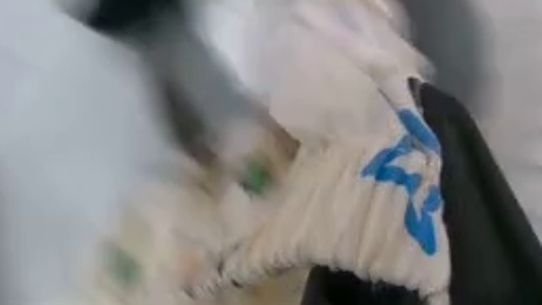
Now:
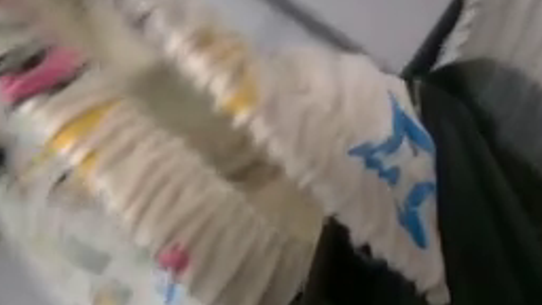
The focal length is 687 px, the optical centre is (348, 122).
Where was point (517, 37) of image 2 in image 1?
out of view
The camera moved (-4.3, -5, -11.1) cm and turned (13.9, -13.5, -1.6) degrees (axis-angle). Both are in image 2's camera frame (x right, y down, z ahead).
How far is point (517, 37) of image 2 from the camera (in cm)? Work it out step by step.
Same point in image 1: out of view, so can't triangulate
Depth by eye ≈ 89.1 cm
